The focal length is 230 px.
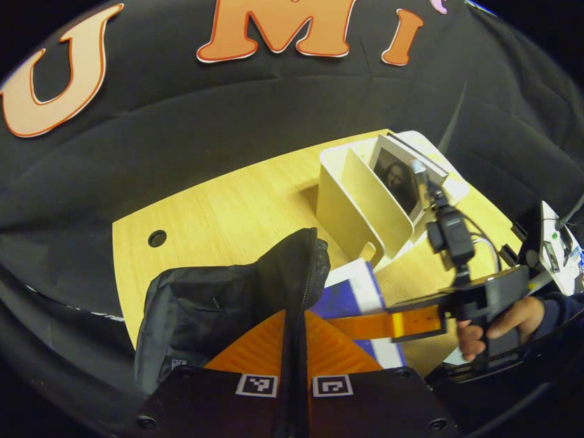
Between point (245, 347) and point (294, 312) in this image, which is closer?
point (245, 347)

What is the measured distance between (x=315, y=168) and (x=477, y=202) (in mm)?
605

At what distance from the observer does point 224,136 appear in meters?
0.518

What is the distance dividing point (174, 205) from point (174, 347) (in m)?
0.434

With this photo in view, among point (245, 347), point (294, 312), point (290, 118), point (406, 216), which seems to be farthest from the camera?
point (290, 118)

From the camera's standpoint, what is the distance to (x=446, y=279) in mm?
441

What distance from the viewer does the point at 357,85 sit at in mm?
553

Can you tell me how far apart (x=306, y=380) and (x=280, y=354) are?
0.078ft

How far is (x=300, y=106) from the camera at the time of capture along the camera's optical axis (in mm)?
545

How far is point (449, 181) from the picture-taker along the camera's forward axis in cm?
45.8

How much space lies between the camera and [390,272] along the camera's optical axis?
1.505 ft

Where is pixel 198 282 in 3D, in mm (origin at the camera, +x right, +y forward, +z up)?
(-164, 355, -127)

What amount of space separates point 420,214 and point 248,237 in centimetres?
38.4

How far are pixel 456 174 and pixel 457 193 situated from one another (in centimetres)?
5.9

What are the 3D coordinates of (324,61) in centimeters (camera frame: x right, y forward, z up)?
(8.6, 43.1, 45.6)

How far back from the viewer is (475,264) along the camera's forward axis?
459 millimetres

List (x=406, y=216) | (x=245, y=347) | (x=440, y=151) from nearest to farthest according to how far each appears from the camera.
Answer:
(x=245, y=347) → (x=406, y=216) → (x=440, y=151)

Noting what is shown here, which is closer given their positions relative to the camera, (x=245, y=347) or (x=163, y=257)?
(x=245, y=347)

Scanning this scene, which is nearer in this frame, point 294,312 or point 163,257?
point 294,312

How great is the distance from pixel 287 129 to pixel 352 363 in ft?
2.092

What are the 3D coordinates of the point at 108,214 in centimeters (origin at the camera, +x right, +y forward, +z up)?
(-53.5, 49.2, 2.0)

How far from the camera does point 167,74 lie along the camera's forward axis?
29.8 centimetres

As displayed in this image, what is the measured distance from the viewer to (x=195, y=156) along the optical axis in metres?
0.523
